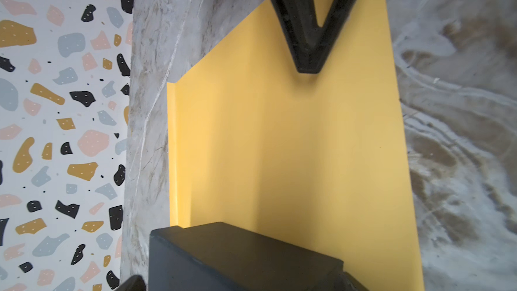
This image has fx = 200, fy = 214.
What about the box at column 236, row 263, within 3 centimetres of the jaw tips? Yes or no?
yes
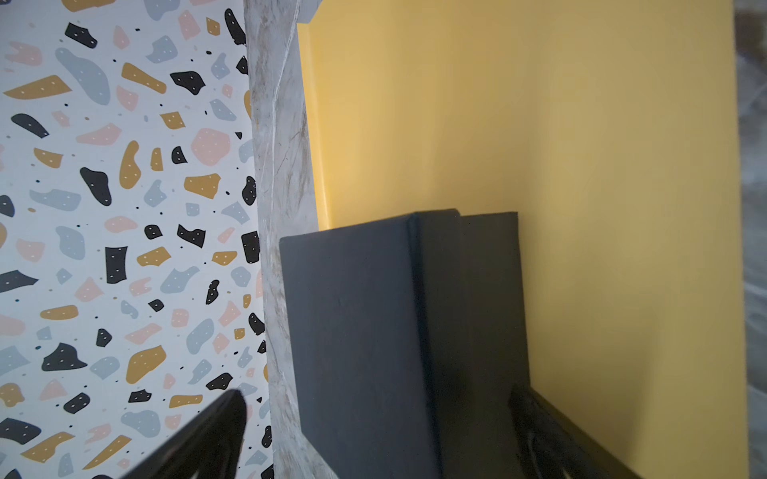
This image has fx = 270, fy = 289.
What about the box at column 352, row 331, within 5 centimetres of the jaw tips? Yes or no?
yes
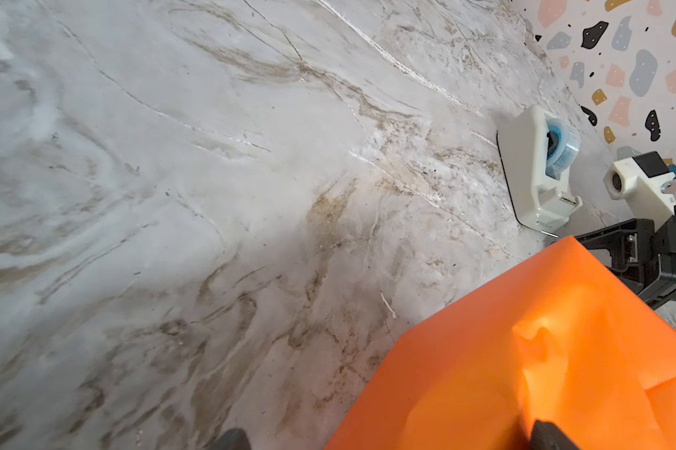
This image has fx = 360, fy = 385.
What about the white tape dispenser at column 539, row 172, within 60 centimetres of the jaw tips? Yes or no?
yes
